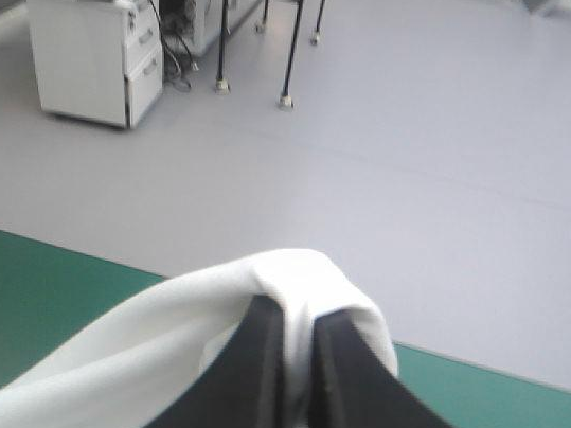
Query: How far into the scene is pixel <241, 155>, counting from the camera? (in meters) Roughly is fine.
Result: 2.25m
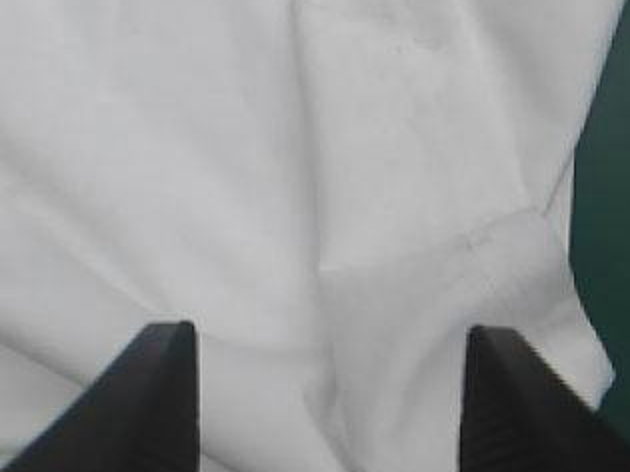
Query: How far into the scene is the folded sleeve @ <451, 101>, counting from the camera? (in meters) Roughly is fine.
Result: 0.30m
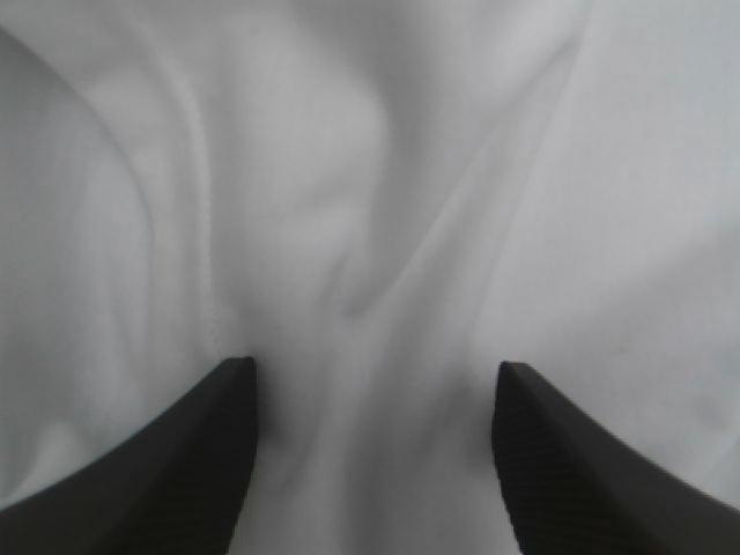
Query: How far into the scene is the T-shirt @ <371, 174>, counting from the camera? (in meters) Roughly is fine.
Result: 0.12m
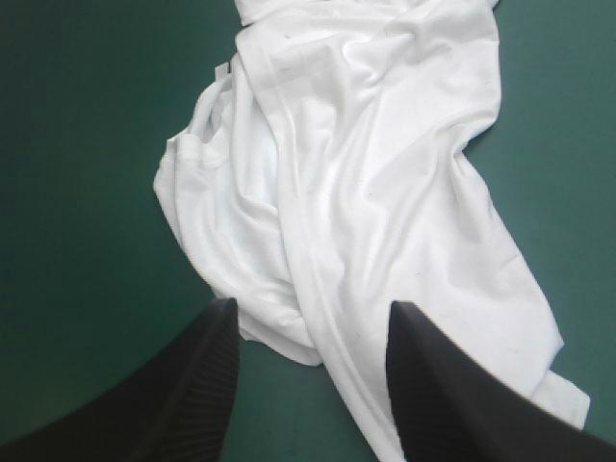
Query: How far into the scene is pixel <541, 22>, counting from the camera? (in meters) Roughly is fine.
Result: 0.44m
